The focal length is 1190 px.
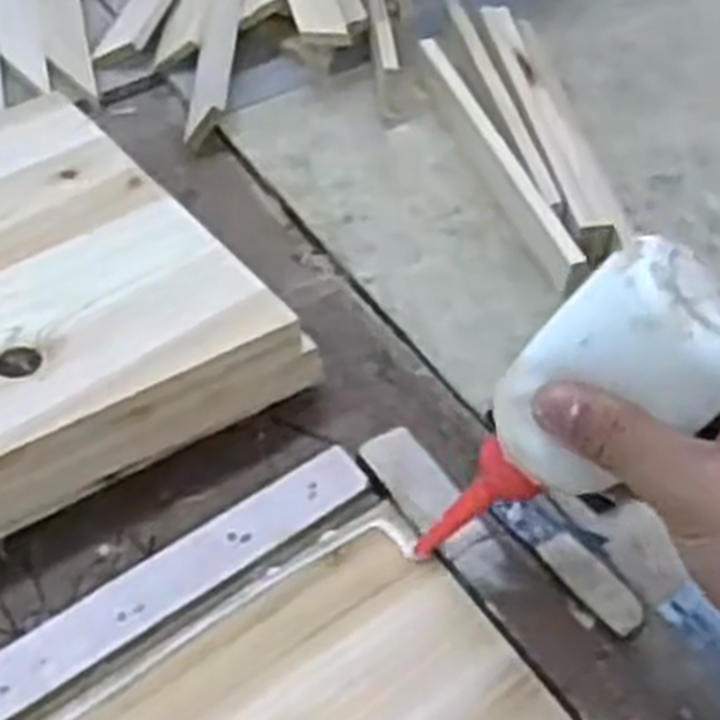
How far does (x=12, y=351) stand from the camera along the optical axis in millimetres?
514

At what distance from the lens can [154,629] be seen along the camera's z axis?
47.6 centimetres

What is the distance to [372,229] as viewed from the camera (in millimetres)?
650

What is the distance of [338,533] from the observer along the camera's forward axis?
509 mm

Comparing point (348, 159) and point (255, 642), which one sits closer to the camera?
point (255, 642)

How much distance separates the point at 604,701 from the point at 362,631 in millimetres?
97

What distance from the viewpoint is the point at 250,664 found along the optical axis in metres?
0.470

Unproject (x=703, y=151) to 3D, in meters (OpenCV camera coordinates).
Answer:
(0.207, -0.126, 0.700)

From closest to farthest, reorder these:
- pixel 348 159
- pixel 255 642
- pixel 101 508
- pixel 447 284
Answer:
pixel 255 642
pixel 101 508
pixel 447 284
pixel 348 159

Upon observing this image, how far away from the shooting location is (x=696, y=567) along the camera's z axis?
39.1 cm

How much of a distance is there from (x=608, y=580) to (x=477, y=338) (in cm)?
15.1

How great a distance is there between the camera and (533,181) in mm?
641

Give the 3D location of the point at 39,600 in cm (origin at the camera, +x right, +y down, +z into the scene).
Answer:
(-13.0, 9.7, 49.5)

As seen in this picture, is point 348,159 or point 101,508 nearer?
point 101,508

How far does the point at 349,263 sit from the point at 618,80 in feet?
0.757

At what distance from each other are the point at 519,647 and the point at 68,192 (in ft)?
1.022

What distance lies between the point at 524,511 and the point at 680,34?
15.87 inches

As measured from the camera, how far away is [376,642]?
0.476 meters

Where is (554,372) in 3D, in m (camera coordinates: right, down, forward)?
(0.069, 0.004, 0.422)

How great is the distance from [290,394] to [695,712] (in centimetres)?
21.6

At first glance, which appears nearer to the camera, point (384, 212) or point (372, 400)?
point (372, 400)

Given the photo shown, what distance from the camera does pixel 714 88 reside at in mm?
736

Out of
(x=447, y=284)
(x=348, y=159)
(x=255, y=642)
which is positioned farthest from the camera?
(x=348, y=159)
